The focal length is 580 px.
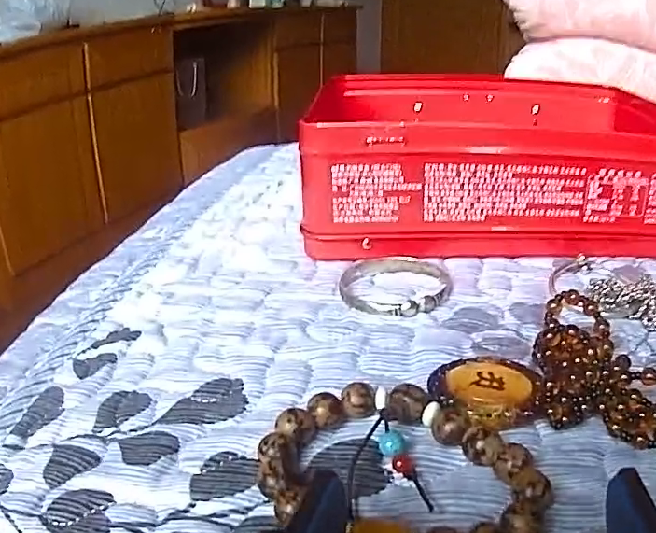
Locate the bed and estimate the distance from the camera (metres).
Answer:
[36, 441], 0.177 metres

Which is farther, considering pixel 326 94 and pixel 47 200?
pixel 47 200

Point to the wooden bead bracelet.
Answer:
[410, 469]

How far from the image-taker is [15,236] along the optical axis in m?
1.42

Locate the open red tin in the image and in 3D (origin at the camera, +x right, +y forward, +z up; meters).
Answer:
(522,179), at (0.091, 0.263, 0.043)

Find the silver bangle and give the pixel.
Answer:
[396, 288]

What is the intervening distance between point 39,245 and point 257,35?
1.31 m

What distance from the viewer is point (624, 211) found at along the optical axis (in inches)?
10.44

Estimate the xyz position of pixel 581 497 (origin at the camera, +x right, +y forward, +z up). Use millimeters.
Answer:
(67, 135, -62)

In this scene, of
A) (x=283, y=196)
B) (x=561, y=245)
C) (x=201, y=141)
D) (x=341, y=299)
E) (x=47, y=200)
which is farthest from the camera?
(x=201, y=141)

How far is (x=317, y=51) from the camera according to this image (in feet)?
8.72

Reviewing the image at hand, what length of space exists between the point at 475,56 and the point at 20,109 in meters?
3.25

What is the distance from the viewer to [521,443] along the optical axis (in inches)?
5.83

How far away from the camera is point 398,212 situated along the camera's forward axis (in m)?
0.28

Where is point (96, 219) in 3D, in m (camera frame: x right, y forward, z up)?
(-0.721, 1.672, 0.158)

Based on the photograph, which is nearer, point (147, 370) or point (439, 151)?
point (147, 370)

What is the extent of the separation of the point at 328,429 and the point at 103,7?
2.34m

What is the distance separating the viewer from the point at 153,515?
146mm

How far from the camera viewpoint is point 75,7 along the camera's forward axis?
189.9 centimetres

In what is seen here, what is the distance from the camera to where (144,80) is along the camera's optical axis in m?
1.74

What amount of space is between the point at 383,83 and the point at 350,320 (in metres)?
0.29
